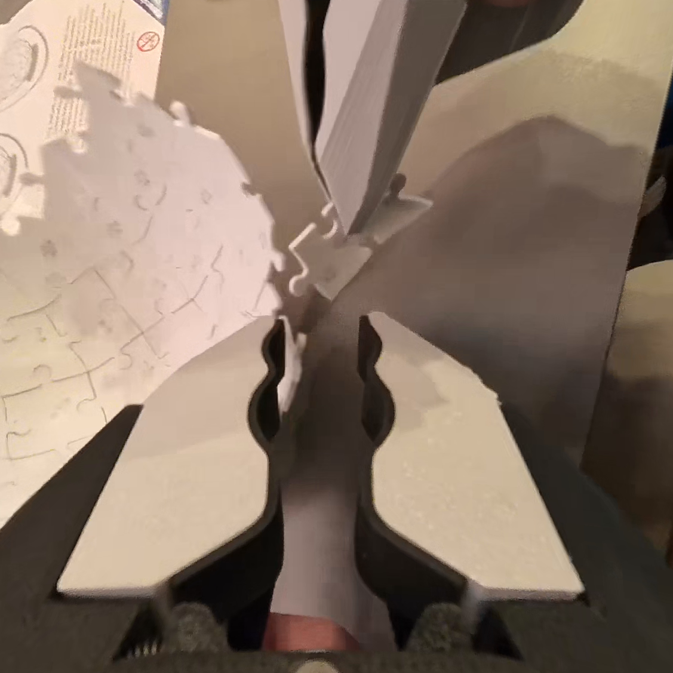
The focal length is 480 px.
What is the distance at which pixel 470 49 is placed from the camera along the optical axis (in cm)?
10.7

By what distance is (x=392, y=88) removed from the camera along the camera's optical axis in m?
0.095

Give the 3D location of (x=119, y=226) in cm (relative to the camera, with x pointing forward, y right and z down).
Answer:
(15.0, -6.8, -3.4)

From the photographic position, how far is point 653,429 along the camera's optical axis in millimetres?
167

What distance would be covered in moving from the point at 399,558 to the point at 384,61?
85mm

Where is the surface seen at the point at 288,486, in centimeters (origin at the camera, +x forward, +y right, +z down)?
(15.7, -1.6, 5.0)

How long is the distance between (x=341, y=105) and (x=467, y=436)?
0.072 metres

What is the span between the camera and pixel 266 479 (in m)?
0.076

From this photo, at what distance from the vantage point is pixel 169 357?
16.2 centimetres

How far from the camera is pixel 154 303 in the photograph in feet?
0.519

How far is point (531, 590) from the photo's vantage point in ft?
0.201

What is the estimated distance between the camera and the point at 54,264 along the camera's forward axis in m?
0.148

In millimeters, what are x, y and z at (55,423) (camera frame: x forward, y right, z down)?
(151, -91, 28)

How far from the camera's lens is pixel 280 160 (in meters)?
0.197

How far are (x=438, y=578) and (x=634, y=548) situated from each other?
0.028 meters
